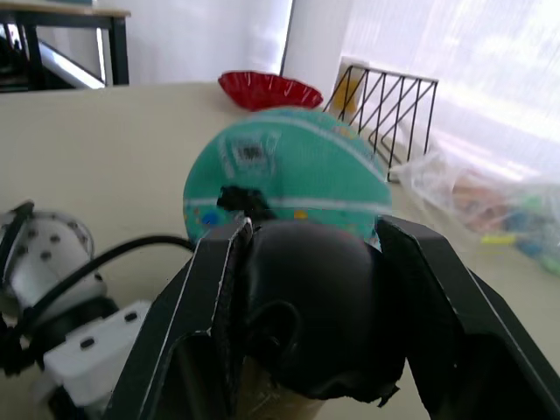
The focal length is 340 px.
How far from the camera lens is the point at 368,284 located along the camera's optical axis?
0.237ft

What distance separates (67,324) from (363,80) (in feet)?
2.09

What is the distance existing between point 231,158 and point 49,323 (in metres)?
0.15

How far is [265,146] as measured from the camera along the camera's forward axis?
22.8cm

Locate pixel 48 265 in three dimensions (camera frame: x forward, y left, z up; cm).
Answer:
(19.2, 13.2, -3.3)

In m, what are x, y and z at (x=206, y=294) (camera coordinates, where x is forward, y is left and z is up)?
(0.062, 0.014, -0.016)

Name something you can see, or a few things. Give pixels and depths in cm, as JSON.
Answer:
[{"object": "rounded black handle", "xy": [310, 306], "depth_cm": 6.6}, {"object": "red bowl", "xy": [267, 88], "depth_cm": 88.1}]

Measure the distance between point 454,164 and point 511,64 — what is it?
0.815 feet

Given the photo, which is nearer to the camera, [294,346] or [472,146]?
[294,346]

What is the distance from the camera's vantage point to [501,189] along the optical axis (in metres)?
0.55

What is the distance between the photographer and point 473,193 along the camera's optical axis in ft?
1.74

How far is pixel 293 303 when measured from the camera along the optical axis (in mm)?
66

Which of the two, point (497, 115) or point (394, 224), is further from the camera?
point (497, 115)

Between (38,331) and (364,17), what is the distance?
2.973 feet

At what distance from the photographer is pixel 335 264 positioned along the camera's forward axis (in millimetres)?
73

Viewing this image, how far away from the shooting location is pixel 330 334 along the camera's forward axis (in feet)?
0.21

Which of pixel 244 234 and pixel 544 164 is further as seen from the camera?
pixel 544 164

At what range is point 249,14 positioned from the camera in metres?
1.09
